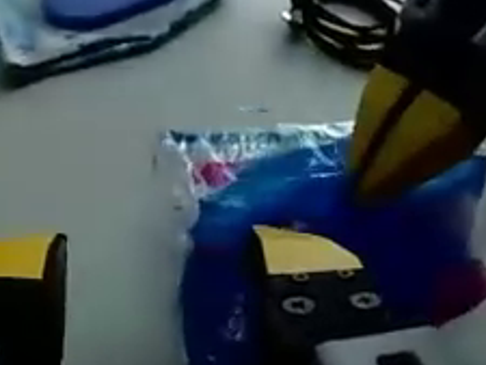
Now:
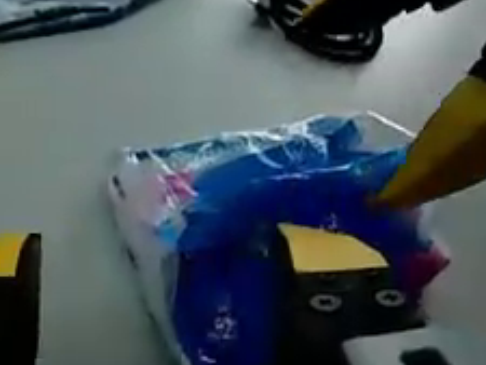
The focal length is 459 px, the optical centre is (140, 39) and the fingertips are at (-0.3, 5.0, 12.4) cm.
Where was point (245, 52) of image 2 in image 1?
[281, 69]
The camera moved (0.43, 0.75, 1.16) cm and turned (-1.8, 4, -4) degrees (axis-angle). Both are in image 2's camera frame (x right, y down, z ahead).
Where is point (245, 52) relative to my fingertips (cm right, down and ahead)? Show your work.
In image 1: (281, 69)
Lens distortion: small
Corrected for the turn = (281, 69) rotated by (1.8, -4, 4) degrees = (245, 63)
Disparity in y = 63 - 52 = 11 px
Pixels from centre = 63 - 39 = 24 px
Depth = (focal length × move down - pixels from centre × move ahead) / disparity = (459 × 0.75 - 24 × 1.16) / 11 = (344.25 - 27.84) / 11 = 316.41 / 11 = 28.8 cm
Right of the camera ≈ 6.7 cm
Down from the camera ≈ 0.9 cm
Offset = (right, down, depth) - fingertips = (6.7, 0.9, 28.8) - (-0.3, 5.0, 12.4) = (7.0, -4.1, 16.4) cm
Is that point where the fingertips would close? no
